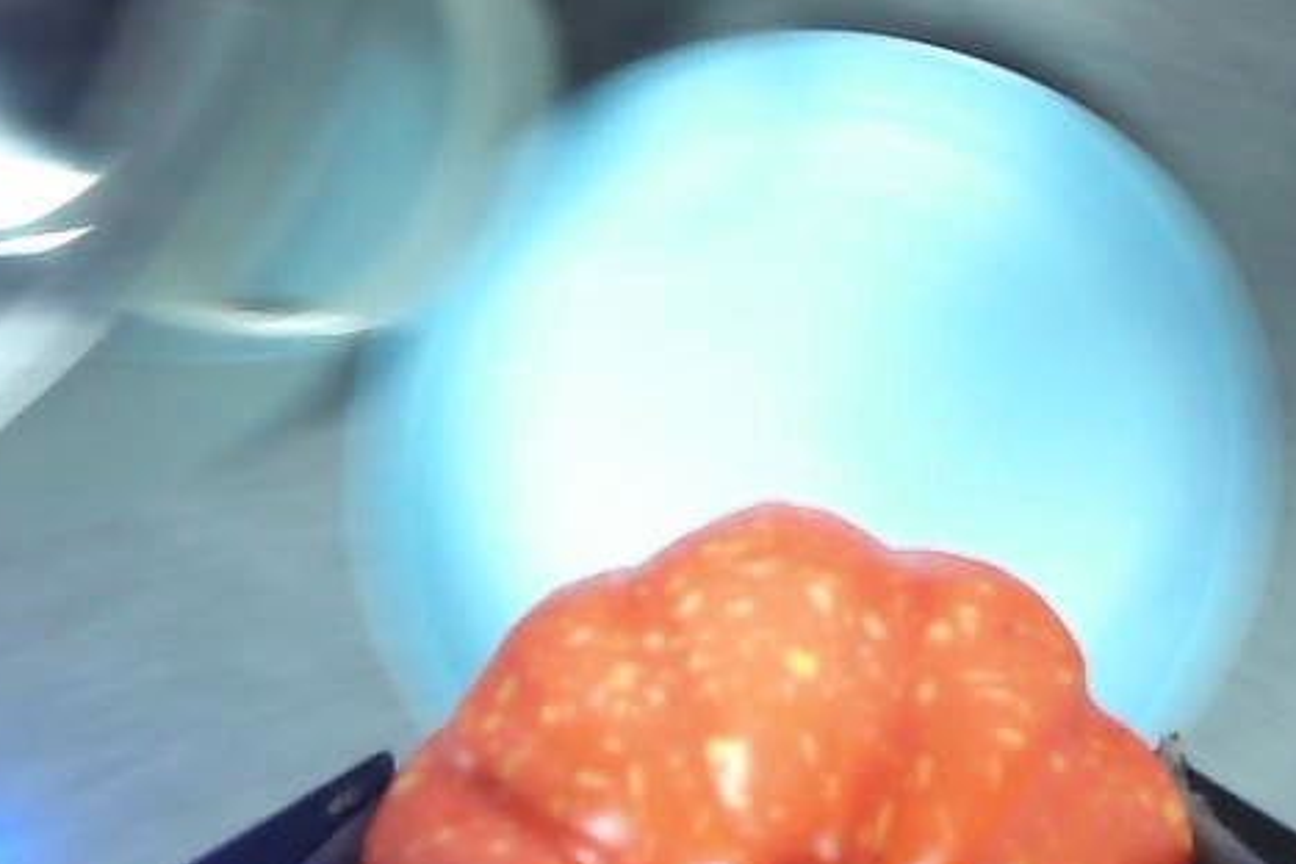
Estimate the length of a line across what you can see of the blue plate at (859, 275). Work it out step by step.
Real size ≈ 21.2 cm
Edge pixels: (376, 375), (1271, 388)
Size in pixels = sqrt((1271 - 376)^2 + (388 - 375)^2) = 895 px
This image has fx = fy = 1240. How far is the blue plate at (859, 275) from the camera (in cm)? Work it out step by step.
Distance from the camera = focal length * real size / size in pixels = 1240 * 21.2 / 895 = 29.4 cm
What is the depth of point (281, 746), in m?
0.324
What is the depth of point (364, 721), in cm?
32.2
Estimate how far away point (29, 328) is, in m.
0.213
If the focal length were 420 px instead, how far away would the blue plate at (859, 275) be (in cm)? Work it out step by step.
Distance from the camera = focal length * real size / size in pixels = 420 * 21.2 / 895 = 9.9 cm
